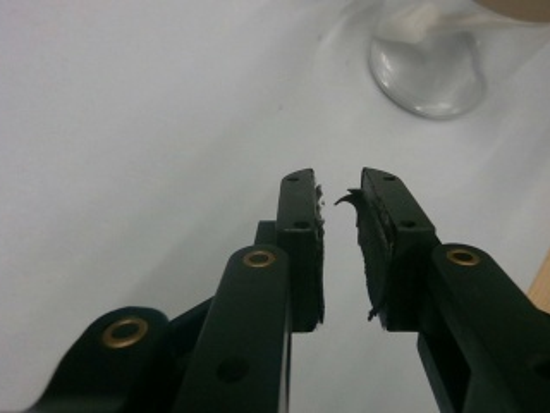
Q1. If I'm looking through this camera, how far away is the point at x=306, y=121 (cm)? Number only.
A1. 20.4

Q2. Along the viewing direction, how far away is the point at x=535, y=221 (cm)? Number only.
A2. 19.4

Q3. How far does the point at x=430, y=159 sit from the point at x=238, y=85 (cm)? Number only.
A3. 11.5

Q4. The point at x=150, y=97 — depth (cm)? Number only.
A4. 20.3

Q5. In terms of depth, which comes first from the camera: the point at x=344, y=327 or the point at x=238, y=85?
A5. point at x=344, y=327

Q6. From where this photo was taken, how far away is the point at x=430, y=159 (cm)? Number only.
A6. 20.2

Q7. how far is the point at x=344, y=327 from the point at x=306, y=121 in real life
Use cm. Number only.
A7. 10.9

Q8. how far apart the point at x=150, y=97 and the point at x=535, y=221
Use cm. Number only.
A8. 22.0

